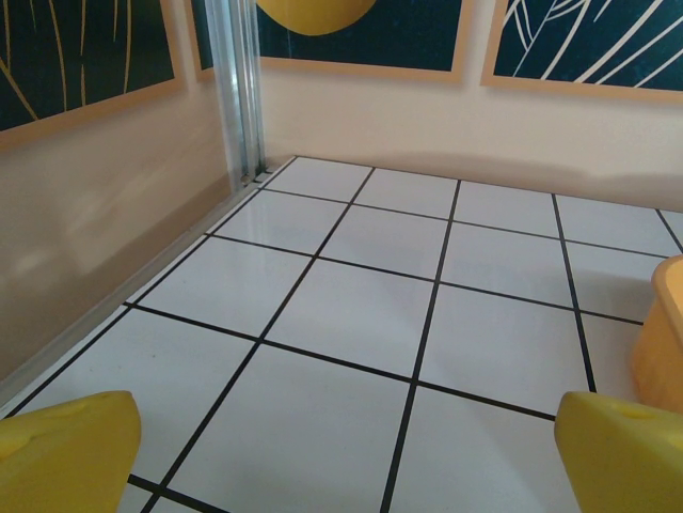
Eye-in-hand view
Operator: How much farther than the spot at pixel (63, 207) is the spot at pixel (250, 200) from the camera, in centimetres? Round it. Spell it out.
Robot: Eleven centimetres.
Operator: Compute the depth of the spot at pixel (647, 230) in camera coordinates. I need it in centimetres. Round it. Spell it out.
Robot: Thirty-nine centimetres.
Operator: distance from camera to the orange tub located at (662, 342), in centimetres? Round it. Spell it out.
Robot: Twenty-one centimetres.
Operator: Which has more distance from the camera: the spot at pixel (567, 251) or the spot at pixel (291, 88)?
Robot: The spot at pixel (291, 88).
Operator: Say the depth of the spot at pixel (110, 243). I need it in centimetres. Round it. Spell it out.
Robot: Thirty-seven centimetres.
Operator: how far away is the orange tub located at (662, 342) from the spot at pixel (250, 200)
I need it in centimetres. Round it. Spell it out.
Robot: Thirty-five centimetres.
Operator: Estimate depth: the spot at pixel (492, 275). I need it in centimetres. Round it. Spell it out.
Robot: Thirty-three centimetres.
